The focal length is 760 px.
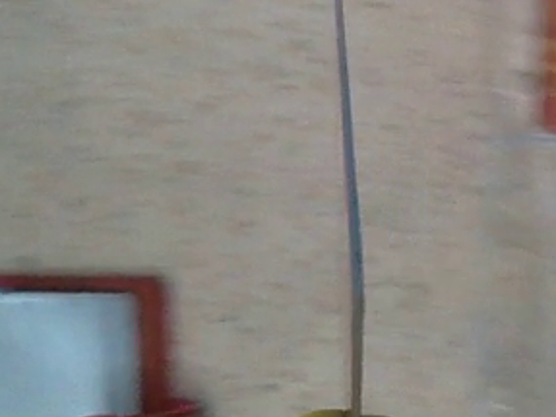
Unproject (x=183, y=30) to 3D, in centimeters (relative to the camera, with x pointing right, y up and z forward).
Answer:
(-3.2, 6.0, 25.8)

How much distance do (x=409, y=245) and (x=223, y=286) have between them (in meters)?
0.064

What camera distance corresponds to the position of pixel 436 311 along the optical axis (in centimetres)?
24.0

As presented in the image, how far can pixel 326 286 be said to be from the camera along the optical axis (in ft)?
0.819

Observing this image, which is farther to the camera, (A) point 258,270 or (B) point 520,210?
(A) point 258,270

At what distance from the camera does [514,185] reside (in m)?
0.231

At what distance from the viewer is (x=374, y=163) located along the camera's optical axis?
0.797ft

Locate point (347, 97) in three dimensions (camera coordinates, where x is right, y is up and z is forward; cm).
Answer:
(2.3, 3.6, 24.3)

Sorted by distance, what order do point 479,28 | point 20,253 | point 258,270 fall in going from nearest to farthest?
point 479,28, point 258,270, point 20,253

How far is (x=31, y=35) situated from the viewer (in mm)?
274

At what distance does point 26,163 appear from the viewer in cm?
27.7

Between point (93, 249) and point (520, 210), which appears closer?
point (520, 210)

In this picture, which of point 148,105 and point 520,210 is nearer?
point 520,210

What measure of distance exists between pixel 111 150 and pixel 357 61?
0.091 meters

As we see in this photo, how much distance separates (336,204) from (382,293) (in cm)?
3.2

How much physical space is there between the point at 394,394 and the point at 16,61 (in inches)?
6.89

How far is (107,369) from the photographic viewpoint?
26.5 centimetres

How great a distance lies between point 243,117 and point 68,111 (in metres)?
0.064

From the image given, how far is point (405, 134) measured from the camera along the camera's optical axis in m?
0.240

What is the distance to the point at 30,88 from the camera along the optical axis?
27.5 centimetres

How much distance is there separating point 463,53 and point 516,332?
0.089 metres

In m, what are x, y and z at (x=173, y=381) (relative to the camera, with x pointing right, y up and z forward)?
(-0.035, -0.058, 0.265)

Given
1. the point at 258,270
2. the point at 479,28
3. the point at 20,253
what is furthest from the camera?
the point at 20,253
